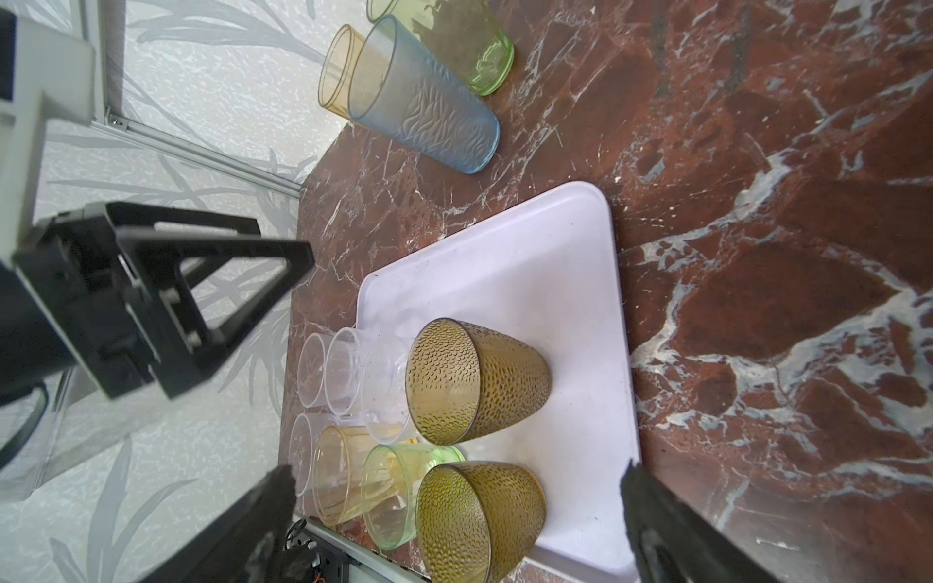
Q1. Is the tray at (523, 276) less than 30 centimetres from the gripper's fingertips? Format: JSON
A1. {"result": true}

